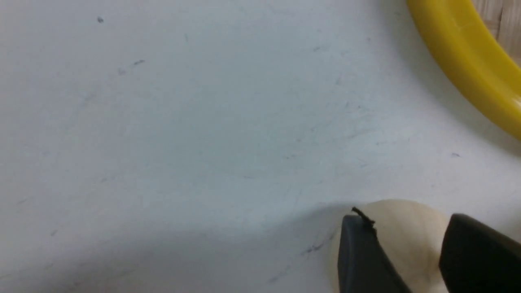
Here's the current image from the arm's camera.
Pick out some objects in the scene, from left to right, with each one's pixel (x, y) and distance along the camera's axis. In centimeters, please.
beige round object: [411, 234], 13.4 cm
yellow round tray: [454, 33], 14.4 cm

